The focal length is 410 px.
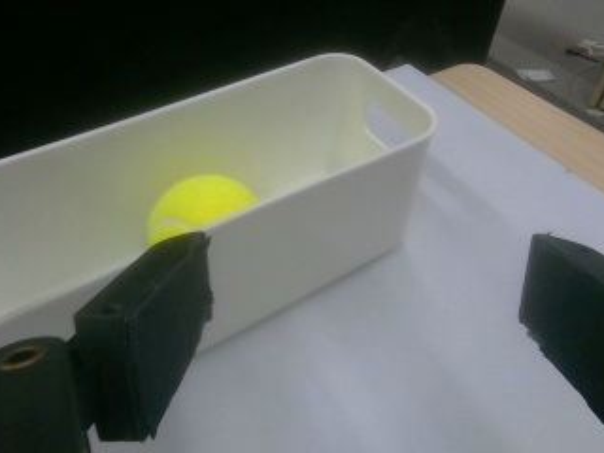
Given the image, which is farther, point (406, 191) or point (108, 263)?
point (108, 263)

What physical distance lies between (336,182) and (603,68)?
1980 millimetres

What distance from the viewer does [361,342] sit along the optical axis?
22.7cm

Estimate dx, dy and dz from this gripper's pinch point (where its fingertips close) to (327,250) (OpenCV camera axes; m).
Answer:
(-0.002, 0.006, 0.108)

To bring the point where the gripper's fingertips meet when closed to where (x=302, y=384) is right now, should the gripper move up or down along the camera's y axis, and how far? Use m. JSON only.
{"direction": "down", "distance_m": 0.076}

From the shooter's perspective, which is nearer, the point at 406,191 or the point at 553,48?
the point at 406,191

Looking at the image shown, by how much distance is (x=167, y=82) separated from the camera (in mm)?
1010

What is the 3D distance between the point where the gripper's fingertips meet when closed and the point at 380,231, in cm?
12.8

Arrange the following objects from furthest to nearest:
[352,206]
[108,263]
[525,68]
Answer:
[525,68], [108,263], [352,206]

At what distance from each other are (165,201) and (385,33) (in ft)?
4.275

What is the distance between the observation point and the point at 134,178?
9.21 inches

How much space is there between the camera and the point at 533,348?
0.711 ft

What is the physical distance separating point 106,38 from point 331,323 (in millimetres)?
897

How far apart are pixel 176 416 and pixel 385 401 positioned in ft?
0.348

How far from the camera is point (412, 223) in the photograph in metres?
0.280

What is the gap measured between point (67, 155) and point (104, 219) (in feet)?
0.142

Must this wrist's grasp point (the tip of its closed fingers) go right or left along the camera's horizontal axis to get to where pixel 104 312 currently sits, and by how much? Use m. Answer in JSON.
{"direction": "left", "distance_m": 0.040}

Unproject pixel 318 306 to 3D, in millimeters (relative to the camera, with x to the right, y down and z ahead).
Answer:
(10, 48, 244)

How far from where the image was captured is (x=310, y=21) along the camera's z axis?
1109 millimetres

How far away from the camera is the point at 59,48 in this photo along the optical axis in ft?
2.823

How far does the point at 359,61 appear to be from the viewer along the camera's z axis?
244 millimetres

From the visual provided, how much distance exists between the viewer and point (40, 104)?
927 millimetres

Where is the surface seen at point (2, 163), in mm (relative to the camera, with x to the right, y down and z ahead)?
(-139, -30, 200)

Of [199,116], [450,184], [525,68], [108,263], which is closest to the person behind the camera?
[199,116]

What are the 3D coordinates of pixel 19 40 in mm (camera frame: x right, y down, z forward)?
(-545, -361, 826)

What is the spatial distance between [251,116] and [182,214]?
73 mm
